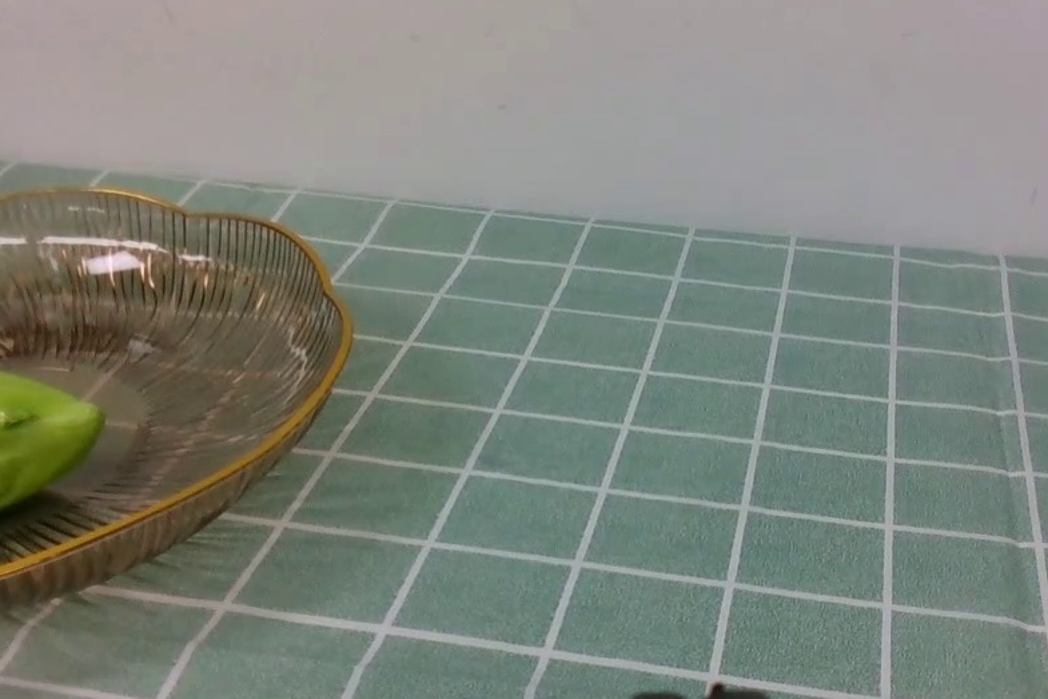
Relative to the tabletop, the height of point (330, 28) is 8.0 cm.
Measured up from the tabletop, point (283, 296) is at 2.4 cm.
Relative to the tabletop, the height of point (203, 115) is 3.4 cm.
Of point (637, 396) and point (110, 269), point (110, 269) is higher.
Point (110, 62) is 5.5 cm above the tabletop.
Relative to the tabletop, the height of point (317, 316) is 2.8 cm.
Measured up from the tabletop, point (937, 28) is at 10.1 cm.
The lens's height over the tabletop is 24.8 cm.
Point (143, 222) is 3.7 cm above the tabletop.
